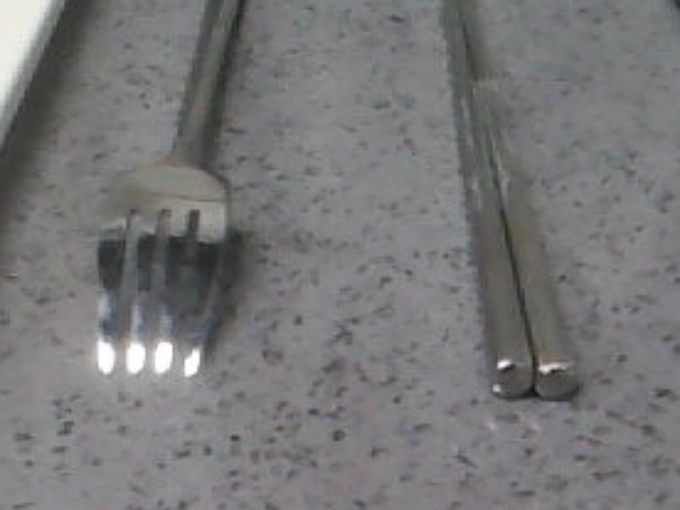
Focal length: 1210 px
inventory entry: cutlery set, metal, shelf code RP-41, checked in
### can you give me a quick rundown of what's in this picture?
a shiny metal fork lies on a grey surface, with a pair of metal rods that look like chopsticks to its right. the edge of something white pokes in at the upper left. the picture is a bit blurry.

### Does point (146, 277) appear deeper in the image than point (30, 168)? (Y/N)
N

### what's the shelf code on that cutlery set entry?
the shelf code is RP-41.

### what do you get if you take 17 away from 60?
60 minus 17 is 43.

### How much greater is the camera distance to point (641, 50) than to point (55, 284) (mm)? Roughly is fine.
96

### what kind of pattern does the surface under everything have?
it's covered in small dark speckles.

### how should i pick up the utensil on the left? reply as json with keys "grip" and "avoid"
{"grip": "close gently around the handle", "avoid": "grabbing or pressing on the pointed tines"}

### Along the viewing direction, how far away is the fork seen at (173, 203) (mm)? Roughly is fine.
227

